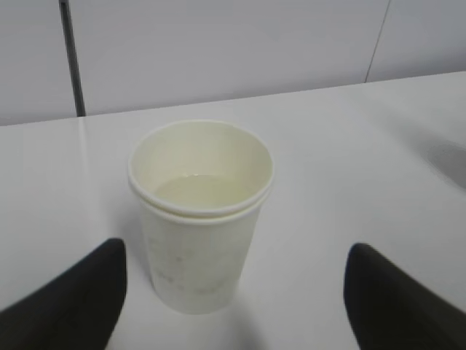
**Question:** Would moving the gripper 1.6 centimetres in its pointing direction leave it still before the cup at column 200, row 215? (Y/N)
**Answer:** Y

**Question:** Which way, and how far, should the hand shift sideways to be centered on the cup at column 200, row 215, in cm?
**Answer:** 1.6 centimetres left or so.

